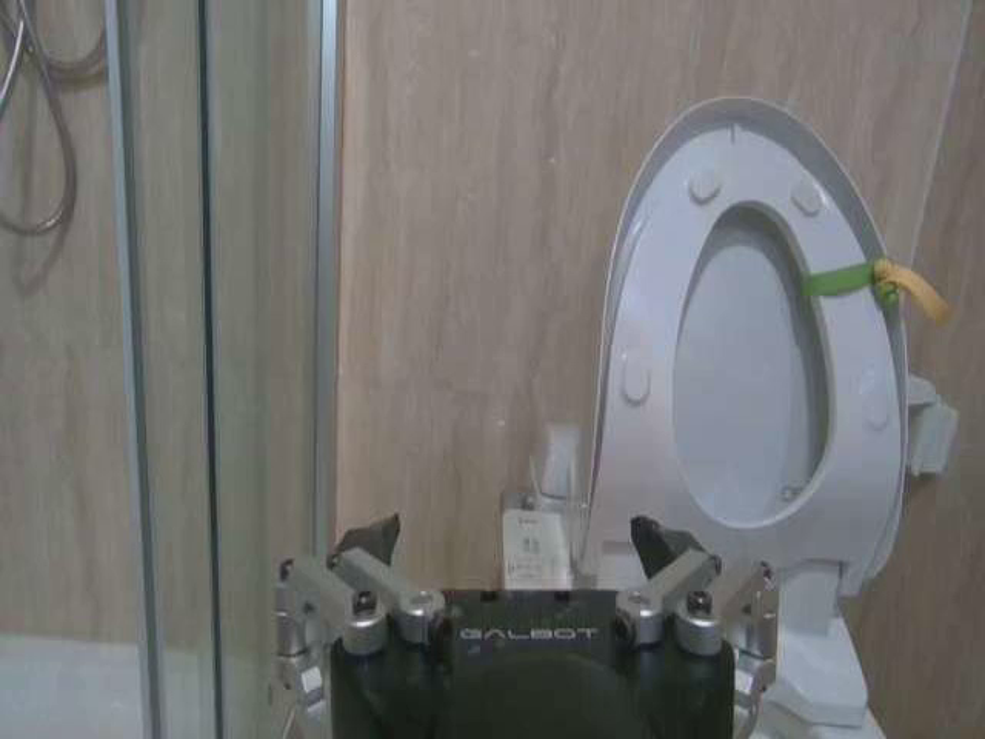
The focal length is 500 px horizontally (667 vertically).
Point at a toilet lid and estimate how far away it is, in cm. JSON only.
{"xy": [750, 419], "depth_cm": 65.8}
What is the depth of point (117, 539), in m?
0.921
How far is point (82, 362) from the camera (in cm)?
87.9
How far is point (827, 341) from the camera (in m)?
0.602
